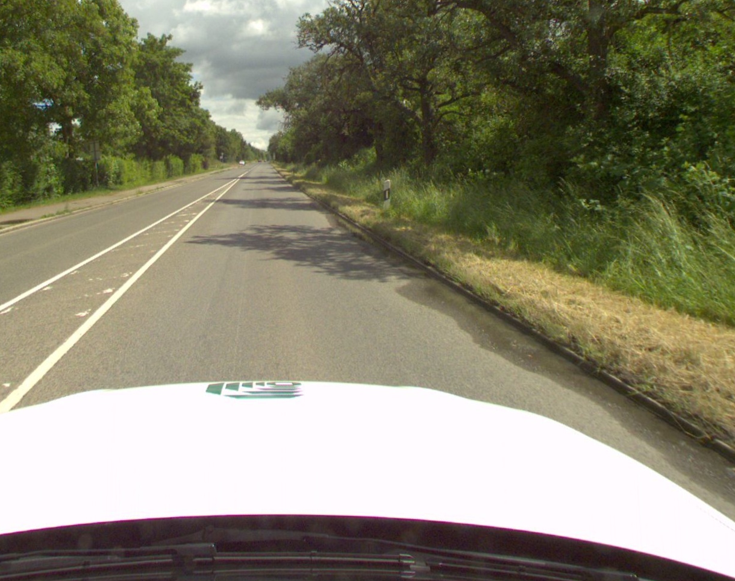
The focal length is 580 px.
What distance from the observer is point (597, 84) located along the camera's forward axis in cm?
1134

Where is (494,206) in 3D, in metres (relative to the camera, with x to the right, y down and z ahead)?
(2.47, -1.73, 12.61)

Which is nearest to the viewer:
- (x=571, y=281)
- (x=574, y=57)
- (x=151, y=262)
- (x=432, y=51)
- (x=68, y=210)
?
(x=571, y=281)

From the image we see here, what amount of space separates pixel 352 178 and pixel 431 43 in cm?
1276

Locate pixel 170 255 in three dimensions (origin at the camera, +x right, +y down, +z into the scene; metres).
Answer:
(-3.25, -0.51, 9.31)

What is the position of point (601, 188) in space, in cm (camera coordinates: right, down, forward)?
(411, -191, 1160)

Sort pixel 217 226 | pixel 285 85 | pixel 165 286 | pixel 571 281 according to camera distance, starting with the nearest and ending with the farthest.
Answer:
pixel 165 286, pixel 571 281, pixel 217 226, pixel 285 85

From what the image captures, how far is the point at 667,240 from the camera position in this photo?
302 inches

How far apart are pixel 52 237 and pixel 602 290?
10767mm

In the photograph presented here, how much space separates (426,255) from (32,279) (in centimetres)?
555

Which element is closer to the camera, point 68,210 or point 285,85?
point 68,210

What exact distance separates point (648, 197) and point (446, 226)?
5230 millimetres

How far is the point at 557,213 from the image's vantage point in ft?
34.6

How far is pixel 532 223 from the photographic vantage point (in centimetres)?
1063

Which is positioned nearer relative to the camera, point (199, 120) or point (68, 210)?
point (68, 210)

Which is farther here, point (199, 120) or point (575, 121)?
point (199, 120)

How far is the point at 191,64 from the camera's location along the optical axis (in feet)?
155

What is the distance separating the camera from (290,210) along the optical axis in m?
17.9

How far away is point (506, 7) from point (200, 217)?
9564 millimetres

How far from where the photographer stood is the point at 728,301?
20.8 feet

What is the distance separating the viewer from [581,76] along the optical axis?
11582mm

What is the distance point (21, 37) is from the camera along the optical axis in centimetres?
1825

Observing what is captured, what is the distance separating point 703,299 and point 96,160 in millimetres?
32468
